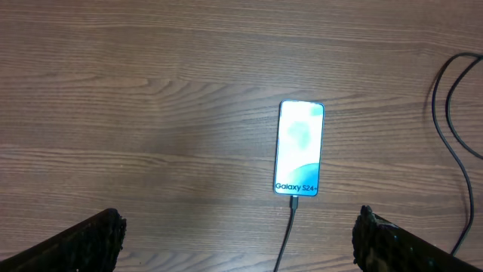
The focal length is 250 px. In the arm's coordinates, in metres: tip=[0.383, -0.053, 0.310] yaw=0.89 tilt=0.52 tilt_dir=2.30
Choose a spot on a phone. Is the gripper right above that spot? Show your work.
Phone: at (300, 119)
Spot straight below the gripper: (223, 166)
Offset right in the picture ≈ 0.128 m
Offset up in the picture ≈ 0.079 m
Picture right, in the arm's axes = (cos(yaw), sin(yaw)) = (cos(0.89), sin(0.89)) = (0.629, 0.777)
Picture up, in the arm's axes = (-sin(yaw), cos(yaw)) = (-0.777, 0.629)
Move = offset right * picture right + offset up * picture up = 0.128 * (0.629, 0.777) + 0.079 * (-0.777, 0.629) = (0.019, 0.149) m
Target = tip + move = (0.383, -0.053) + (0.019, 0.149) = (0.402, 0.096) m
Distance to move = sqrt(0.019^2 + 0.149^2) = 0.150 m
Lined up (within 0.02 m)? 0.150 >= 0.02, so no
